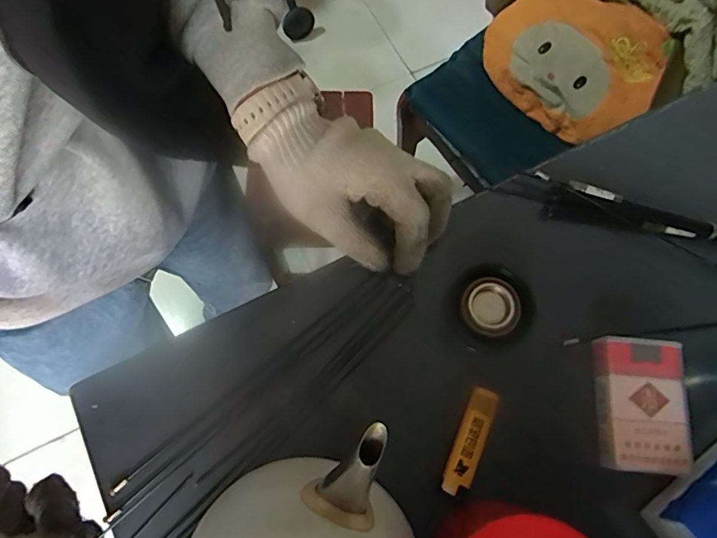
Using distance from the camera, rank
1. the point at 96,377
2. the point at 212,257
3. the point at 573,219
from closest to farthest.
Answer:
1. the point at 96,377
2. the point at 573,219
3. the point at 212,257

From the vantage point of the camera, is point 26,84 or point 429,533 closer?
point 26,84

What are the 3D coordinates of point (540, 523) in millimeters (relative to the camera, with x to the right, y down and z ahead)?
(102, 142, 264)

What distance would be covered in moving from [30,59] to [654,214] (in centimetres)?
42.7

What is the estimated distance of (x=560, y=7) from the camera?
0.925m

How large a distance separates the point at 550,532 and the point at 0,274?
41.6 centimetres

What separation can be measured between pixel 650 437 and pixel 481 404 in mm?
115

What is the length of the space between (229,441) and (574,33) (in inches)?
36.90

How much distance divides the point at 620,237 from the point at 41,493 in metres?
0.476

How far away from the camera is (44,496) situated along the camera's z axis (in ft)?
1.025

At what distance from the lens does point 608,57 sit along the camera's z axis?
0.867 meters

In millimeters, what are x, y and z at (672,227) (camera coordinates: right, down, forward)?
(258, -34, 388)

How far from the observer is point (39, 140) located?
285 mm

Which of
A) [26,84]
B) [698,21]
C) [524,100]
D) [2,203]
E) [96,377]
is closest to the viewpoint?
[26,84]

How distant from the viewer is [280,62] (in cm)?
35.3

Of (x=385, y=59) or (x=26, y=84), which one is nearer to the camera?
(x=26, y=84)

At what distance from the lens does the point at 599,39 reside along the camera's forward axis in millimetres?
870

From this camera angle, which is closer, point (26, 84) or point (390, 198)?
point (26, 84)

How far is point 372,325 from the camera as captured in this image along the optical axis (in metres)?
0.374

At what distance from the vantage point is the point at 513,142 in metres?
0.999

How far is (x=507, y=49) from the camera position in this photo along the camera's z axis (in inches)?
38.20

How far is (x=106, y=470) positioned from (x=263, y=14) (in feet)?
1.138

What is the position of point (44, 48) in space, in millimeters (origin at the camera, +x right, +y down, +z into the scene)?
(-122, -85, 182)
